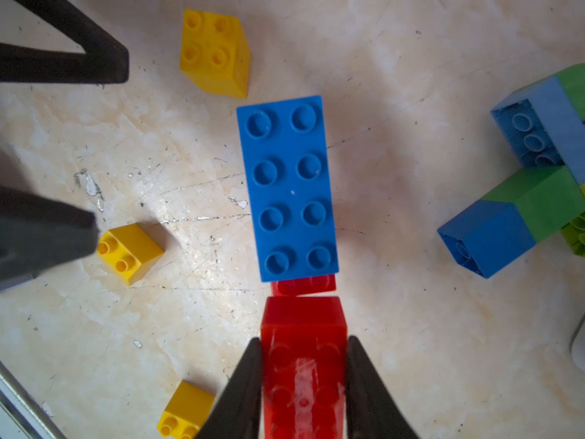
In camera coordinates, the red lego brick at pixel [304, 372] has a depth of 8.9 centimetres.
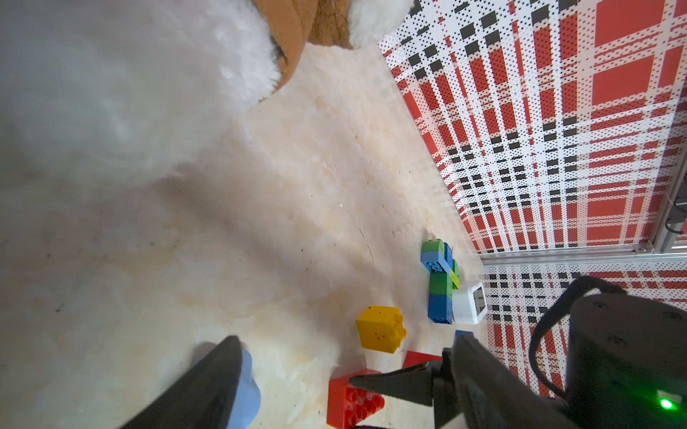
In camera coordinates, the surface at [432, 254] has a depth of 43.4 centimetres.
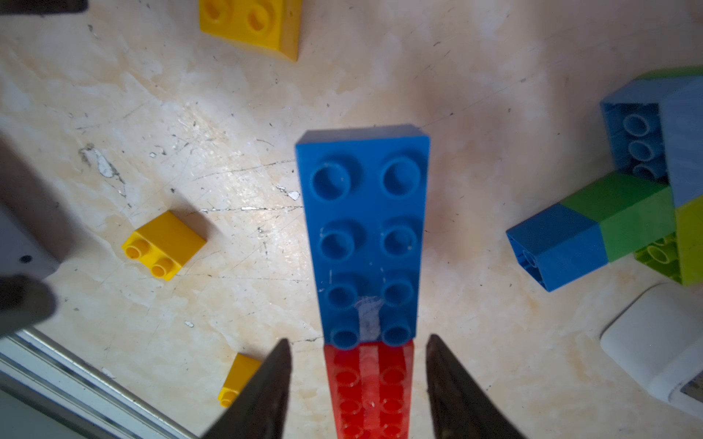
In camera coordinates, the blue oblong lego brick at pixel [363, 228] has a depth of 6.5 centimetres.
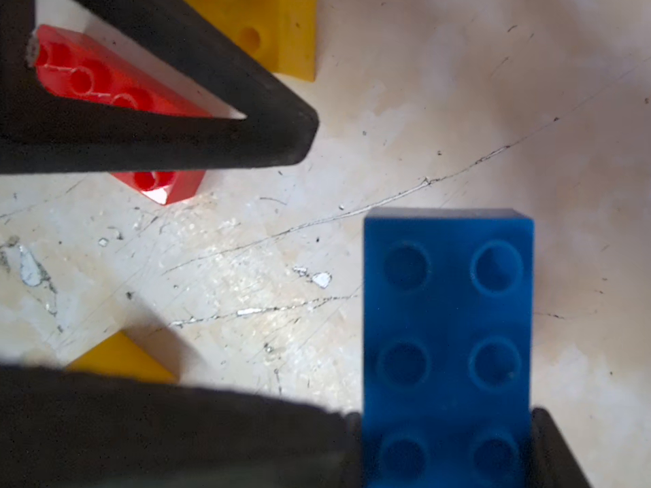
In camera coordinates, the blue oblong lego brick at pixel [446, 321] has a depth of 8.1 centimetres.
